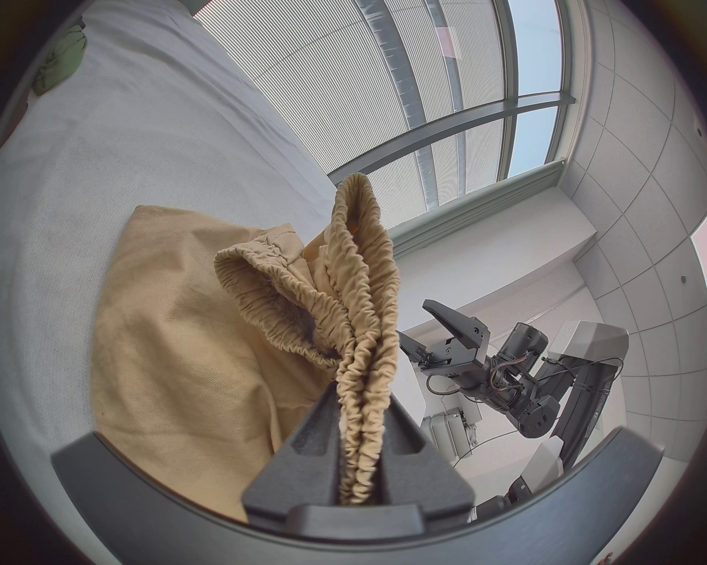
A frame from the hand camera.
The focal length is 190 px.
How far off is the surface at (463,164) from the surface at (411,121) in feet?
2 feet.
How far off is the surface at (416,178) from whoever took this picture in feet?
5 feet.
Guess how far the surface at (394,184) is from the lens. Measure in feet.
5 feet.
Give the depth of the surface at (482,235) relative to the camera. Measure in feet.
6 feet.
